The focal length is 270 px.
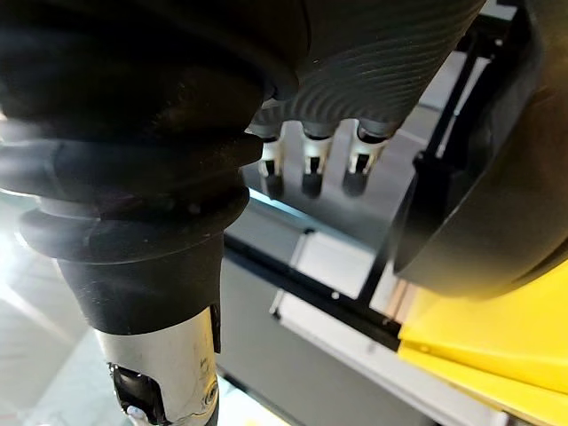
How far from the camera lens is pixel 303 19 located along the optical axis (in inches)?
2.08

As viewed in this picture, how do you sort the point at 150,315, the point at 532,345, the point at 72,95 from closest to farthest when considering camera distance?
the point at 72,95 → the point at 150,315 → the point at 532,345

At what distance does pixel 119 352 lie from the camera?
7.4 cm

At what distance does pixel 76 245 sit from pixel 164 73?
0.037 metres

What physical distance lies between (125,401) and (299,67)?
0.106 meters

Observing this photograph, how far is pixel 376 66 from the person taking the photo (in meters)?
0.069

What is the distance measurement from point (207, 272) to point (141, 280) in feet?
0.052

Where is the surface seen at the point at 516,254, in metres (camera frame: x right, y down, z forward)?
(0.129, 0.016, 0.145)

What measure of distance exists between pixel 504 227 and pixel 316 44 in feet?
0.469

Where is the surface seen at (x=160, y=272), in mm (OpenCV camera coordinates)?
(-28, 11, 65)

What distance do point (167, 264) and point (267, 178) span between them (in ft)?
0.393

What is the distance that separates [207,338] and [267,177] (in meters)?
0.113

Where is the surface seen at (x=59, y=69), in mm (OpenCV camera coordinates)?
(-32, -23, 40)

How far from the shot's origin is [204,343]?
8.2cm

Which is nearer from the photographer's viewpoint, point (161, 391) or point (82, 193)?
point (82, 193)

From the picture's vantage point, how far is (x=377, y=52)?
6.4cm

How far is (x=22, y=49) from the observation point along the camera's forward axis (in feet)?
0.124

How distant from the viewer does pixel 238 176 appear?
0.069 m

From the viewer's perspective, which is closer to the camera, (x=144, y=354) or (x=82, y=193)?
(x=82, y=193)

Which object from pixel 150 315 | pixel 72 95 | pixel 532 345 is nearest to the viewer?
pixel 72 95

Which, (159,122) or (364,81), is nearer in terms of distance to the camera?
(159,122)

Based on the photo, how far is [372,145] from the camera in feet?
0.440

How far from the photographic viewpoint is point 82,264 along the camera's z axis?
61 millimetres
